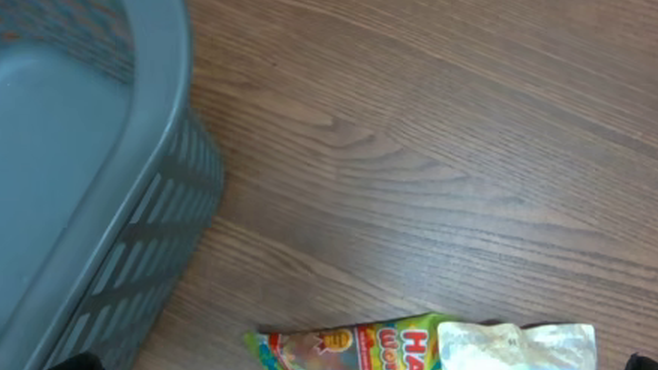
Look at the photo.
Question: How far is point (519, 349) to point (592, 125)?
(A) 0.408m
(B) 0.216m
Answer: B

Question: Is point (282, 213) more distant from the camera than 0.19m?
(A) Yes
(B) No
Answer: A

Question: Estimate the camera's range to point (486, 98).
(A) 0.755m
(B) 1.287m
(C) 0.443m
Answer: C

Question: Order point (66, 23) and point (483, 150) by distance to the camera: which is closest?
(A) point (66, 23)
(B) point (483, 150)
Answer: A

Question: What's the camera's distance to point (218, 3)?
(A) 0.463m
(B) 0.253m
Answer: A

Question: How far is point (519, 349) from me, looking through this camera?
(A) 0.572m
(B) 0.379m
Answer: B

